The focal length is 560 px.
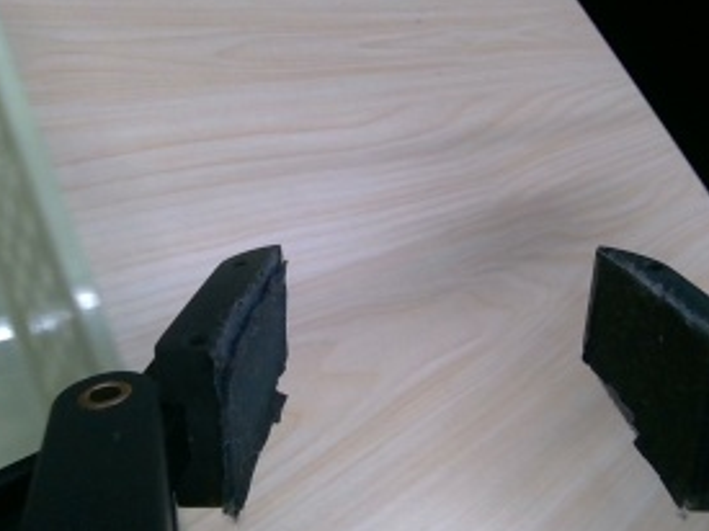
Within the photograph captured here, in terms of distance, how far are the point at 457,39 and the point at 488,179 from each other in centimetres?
12.3

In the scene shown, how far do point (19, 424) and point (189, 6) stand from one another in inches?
8.70

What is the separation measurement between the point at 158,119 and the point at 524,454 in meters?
0.238

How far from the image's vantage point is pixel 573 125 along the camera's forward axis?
1.409 feet

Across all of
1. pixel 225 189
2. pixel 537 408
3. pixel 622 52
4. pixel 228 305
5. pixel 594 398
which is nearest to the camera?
pixel 228 305

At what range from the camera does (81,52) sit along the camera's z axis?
25.9cm

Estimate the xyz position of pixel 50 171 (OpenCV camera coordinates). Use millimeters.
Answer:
(-75, -24, 143)

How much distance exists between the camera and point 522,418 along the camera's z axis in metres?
0.284

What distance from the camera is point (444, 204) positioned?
1.063 feet

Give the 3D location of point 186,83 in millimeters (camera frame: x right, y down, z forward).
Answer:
(-82, -89, 278)

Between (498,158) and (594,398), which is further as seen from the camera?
(498,158)

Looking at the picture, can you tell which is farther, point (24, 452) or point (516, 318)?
point (516, 318)

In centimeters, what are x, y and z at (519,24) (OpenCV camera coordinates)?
(14.0, -20.4, 45.9)

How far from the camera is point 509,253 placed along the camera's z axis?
1.089 feet

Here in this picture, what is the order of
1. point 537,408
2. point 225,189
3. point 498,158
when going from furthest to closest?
point 498,158 → point 537,408 → point 225,189

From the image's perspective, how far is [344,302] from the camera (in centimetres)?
26.5

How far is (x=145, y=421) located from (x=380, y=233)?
9.29 inches

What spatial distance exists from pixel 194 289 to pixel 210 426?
17.0 cm

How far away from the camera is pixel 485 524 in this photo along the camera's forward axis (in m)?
0.250

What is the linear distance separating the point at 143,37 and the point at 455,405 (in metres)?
0.236

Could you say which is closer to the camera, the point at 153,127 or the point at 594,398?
the point at 153,127

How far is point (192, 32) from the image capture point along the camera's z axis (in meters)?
0.293

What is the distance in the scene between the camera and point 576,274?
1.162 feet
